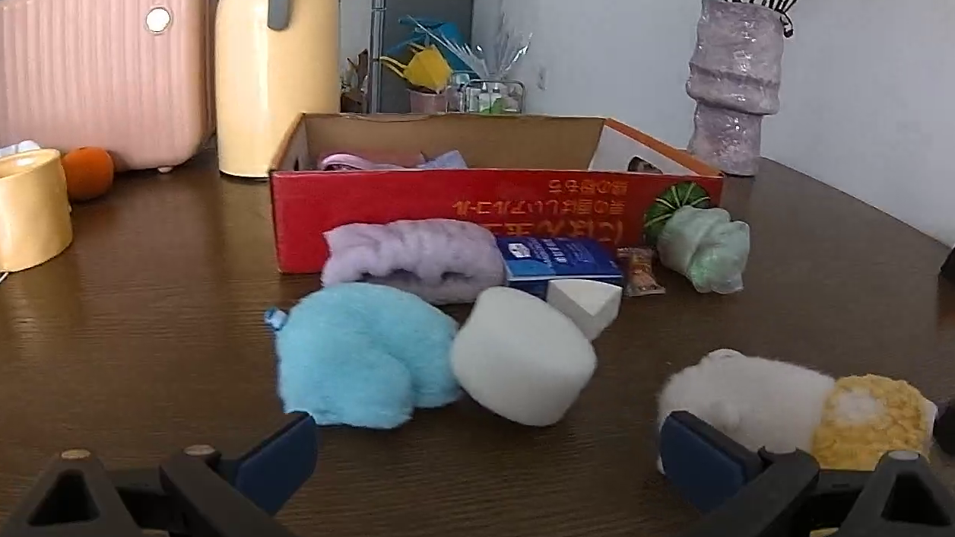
(1) Would you say the white round sponge is wider than 10 centimetres? Return JSON.
Solution: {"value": false}
(2) For the red cardboard box at (581, 178) to end up at the vase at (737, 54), does it shift right or left? Return JSON.
Solution: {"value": "right"}
(3) To get the plush toy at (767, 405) over to the red cardboard box at (581, 178), would it have to move closer to the camera or farther from the camera? Return JSON.
Solution: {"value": "farther"}
(4) To head to the plush toy, should the vase move down or up in the image? Return JSON.
Solution: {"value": "down"}
(5) In the picture, is the fluffy blue cloth at (362, 353) further left or further right than the vase? Return JSON.
Solution: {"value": "left"}
